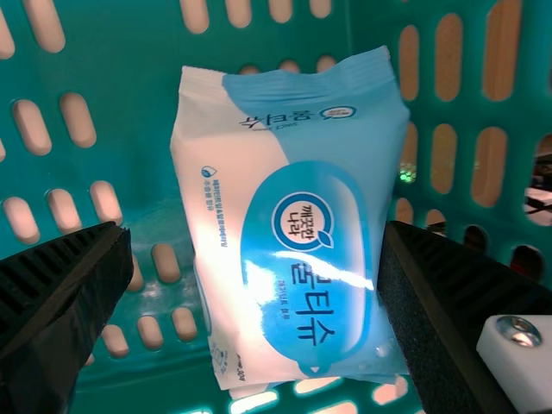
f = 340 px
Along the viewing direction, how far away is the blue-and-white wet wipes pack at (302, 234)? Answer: ~11.0 cm
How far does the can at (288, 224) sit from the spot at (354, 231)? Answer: no can visible
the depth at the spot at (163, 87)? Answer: ~13.7 cm
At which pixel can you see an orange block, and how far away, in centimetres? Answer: not in frame
